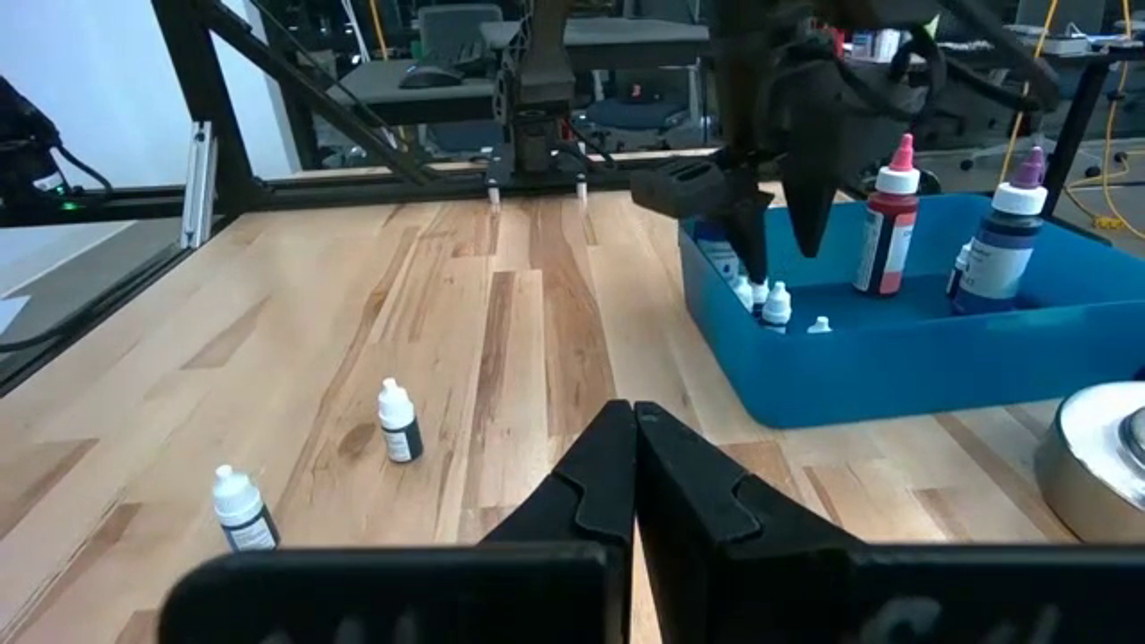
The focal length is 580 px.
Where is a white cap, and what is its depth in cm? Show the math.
Location: (396, 405)
Edge pixels: (393, 377), (398, 427)
Apparent span = sqrt((398 - 393)^2 + (427 - 377)^2) = 50 px
Physical span: about 2.6 cm
Depth = focal length * physical span / apparent span = 580 * 2.6 / 50 = 30.2 cm
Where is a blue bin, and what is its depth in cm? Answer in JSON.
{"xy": [907, 360], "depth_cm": 30.4}
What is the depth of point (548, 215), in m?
0.659
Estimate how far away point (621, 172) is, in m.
0.755
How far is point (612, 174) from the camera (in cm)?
74.6
